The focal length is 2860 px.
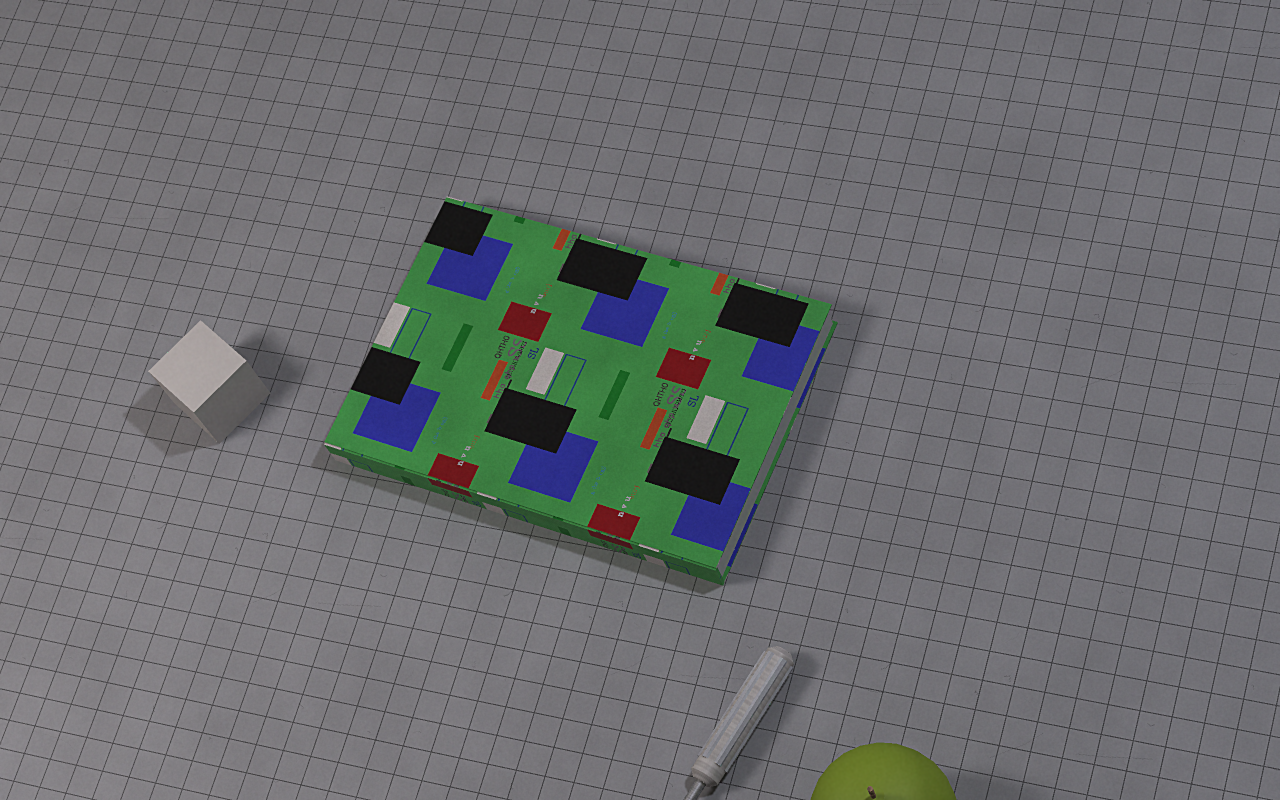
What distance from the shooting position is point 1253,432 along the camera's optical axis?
1.372 m

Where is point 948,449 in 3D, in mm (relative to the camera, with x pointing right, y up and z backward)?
(151, -24, -1404)

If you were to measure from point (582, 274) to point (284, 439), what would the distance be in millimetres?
178

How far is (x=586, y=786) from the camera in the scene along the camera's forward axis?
1.367 m

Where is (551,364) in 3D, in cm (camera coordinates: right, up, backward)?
(-4.5, 1.8, -145.1)

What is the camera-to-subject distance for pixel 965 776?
4.356ft

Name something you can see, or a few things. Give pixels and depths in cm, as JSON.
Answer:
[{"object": "screwdriver", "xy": [740, 719], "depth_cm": 134.9}]

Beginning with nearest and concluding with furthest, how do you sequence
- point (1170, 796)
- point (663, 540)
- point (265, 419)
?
point (1170, 796) → point (663, 540) → point (265, 419)

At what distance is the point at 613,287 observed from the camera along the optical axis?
146.3cm

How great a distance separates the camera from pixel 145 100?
160.8 centimetres

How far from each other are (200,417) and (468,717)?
217mm

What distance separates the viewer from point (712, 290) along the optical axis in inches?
57.06

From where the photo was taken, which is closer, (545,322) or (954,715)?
(954,715)

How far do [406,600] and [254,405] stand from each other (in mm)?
146

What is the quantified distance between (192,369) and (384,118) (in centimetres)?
18.9

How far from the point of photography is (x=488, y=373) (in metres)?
1.457

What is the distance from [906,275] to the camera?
1452mm

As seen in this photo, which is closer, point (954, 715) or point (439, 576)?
point (954, 715)
